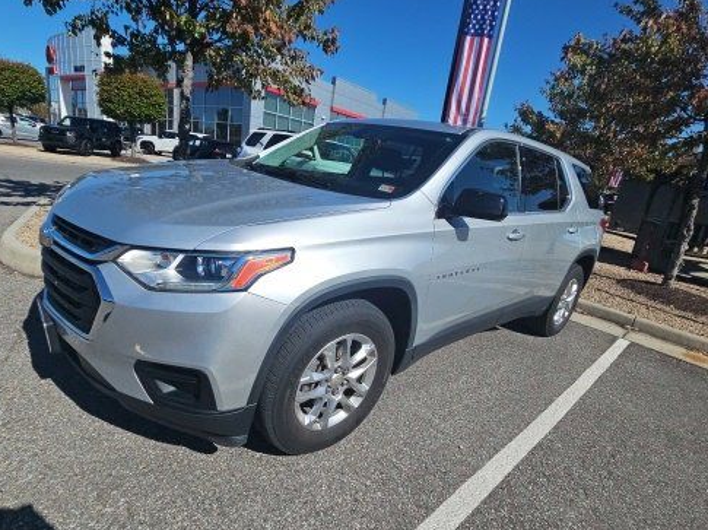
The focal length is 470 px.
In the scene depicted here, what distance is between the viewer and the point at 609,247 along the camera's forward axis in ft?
42.4

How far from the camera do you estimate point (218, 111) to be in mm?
36032

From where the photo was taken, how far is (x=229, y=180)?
2.77 metres

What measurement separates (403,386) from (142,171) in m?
2.33

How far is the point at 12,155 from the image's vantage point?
1711 centimetres

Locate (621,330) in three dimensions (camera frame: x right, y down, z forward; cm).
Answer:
(316, 78, 565)

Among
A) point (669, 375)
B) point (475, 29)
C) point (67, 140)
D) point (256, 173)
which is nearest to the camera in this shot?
point (256, 173)

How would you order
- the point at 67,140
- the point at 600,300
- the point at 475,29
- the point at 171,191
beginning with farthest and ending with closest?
1. the point at 67,140
2. the point at 475,29
3. the point at 600,300
4. the point at 171,191

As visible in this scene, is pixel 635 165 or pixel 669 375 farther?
pixel 635 165

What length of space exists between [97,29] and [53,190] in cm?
455

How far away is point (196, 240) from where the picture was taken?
6.19 feet

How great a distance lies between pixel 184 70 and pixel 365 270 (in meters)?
5.80

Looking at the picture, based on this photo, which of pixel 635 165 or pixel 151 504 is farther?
pixel 635 165

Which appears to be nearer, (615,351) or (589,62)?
(615,351)

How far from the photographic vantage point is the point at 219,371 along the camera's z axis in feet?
6.20

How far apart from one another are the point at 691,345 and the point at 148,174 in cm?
582

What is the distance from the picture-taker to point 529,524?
230 cm

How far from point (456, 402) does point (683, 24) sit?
19.3 feet

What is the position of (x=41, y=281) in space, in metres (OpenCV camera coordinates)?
(-2.89, 0.15, 4.18)

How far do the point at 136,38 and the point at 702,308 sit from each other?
8.91 metres

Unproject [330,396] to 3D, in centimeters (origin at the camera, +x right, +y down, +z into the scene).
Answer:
(-13, 70, 245)

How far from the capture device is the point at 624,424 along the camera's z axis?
11.3 ft

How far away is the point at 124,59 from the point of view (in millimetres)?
7055
